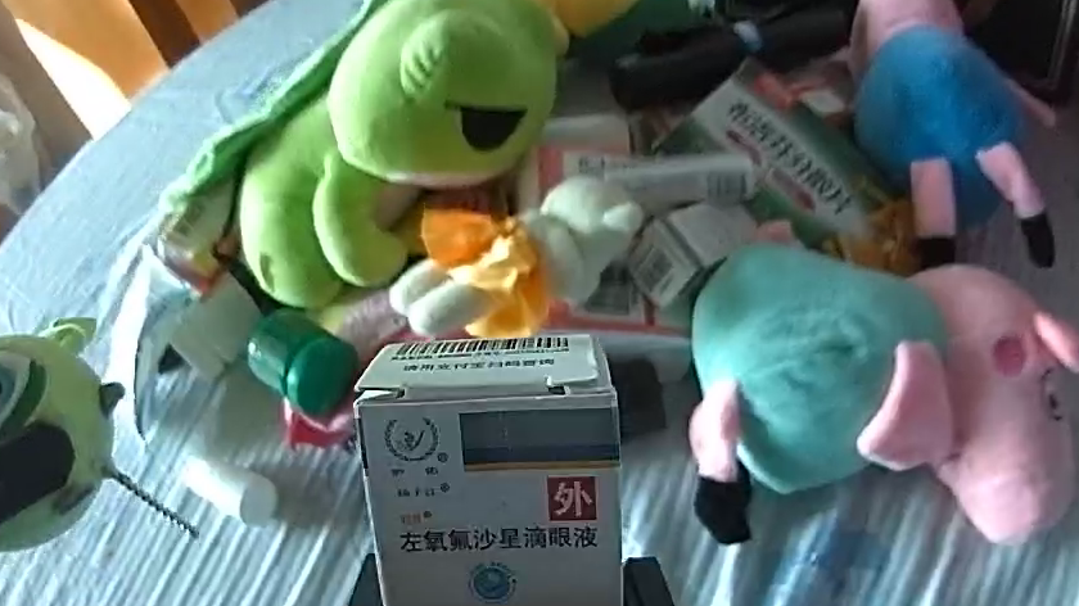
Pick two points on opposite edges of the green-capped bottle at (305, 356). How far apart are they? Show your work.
True size ~ 4.0 cm
Opposite edges: (279, 396), (324, 329)
Size in the image = sqrt((324 - 279)**2 + (396 - 329)**2) = 81 px
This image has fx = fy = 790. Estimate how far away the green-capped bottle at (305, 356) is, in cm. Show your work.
Distance = focal length * true size / size in the image = 790 * 4.0 / 81 = 39.0 cm
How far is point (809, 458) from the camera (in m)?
0.31
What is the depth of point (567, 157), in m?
0.41
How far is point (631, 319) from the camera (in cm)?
36.0
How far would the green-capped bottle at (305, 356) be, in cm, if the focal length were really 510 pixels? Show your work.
Distance = focal length * true size / size in the image = 510 * 4.0 / 81 = 25.2 cm
